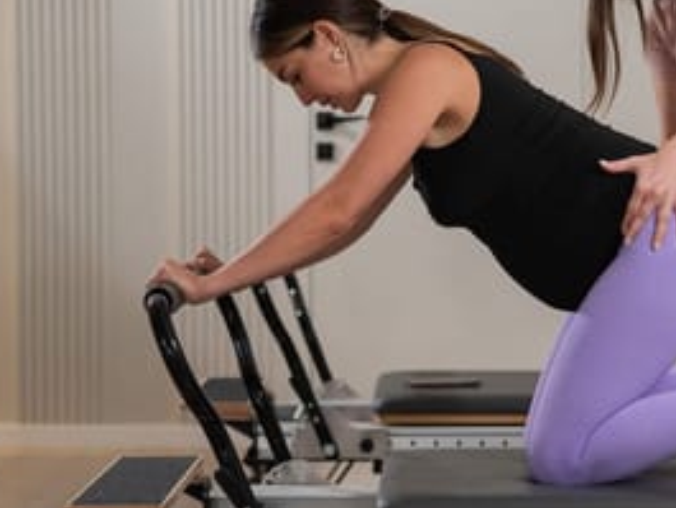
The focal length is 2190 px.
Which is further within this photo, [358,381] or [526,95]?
[358,381]

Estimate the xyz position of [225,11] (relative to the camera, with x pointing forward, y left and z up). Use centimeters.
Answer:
(609, 31, 67)

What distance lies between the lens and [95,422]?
6.18m

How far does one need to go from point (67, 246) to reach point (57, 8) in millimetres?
654

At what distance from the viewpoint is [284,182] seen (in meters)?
6.12

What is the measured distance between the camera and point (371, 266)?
6169mm

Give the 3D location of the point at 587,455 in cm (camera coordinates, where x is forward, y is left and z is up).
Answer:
(301, -34, -28)

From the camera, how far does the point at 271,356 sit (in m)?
6.15

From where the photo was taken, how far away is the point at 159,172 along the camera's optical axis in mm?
6148

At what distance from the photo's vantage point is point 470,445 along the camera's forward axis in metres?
4.22

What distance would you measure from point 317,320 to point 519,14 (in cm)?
103

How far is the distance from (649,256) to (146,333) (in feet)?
11.0

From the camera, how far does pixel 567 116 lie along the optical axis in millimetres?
3043

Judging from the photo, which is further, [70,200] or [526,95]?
[70,200]

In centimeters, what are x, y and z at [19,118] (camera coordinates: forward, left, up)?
(611, 88, 37)

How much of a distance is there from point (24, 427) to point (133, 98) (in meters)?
0.97

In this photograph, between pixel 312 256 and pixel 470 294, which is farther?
pixel 470 294

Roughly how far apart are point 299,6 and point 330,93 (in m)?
0.13

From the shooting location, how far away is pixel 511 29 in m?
6.11

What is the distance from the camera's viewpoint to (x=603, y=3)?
3199mm

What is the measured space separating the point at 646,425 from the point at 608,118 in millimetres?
3224
